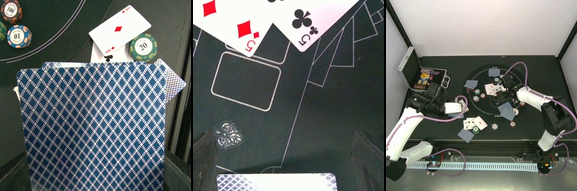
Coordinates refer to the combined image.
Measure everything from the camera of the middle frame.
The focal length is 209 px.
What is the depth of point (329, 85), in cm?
14.8
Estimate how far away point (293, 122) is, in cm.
14.9
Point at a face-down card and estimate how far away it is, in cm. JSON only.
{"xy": [276, 186], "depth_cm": 14.5}
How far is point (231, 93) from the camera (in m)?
0.152
